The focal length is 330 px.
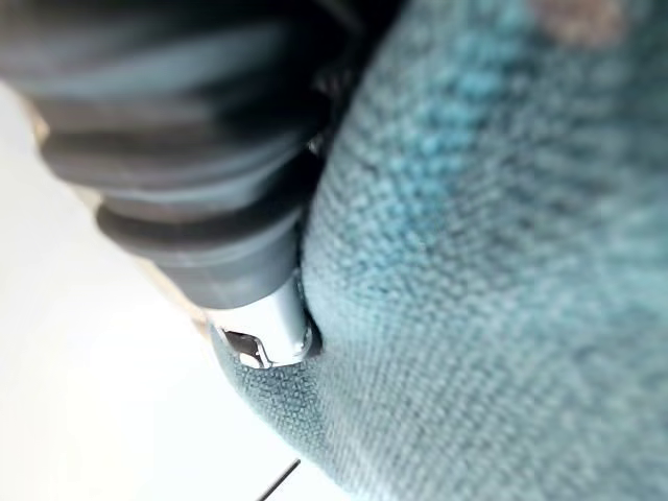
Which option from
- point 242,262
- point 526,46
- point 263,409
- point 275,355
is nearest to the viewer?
point 526,46

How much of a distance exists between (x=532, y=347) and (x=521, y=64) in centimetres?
4.6

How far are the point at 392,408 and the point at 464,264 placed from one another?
0.045 metres

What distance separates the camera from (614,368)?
52 mm

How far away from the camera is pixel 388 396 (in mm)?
86

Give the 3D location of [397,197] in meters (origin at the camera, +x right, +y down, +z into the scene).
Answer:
(0.015, -0.013, 0.063)

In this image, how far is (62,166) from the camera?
53 mm

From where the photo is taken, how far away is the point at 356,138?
62 mm

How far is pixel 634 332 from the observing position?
5.0 centimetres

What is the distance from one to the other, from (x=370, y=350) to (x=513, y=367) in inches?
1.28

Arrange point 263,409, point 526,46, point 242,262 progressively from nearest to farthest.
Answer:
1. point 526,46
2. point 242,262
3. point 263,409

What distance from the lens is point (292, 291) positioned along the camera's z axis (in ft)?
0.279

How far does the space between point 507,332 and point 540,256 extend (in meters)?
0.015

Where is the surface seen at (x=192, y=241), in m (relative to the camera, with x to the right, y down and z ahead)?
(-0.024, -0.005, 0.063)

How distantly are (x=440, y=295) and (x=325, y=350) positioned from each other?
0.041 meters

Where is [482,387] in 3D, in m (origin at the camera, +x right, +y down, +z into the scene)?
(0.034, 0.025, 0.067)

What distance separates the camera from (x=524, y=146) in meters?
0.051

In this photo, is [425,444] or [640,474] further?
[425,444]

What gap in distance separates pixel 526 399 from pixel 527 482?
0.019 meters

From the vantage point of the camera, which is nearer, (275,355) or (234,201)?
(234,201)

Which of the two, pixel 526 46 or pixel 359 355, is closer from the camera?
pixel 526 46

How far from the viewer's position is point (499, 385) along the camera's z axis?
0.213ft

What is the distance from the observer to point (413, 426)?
0.274ft
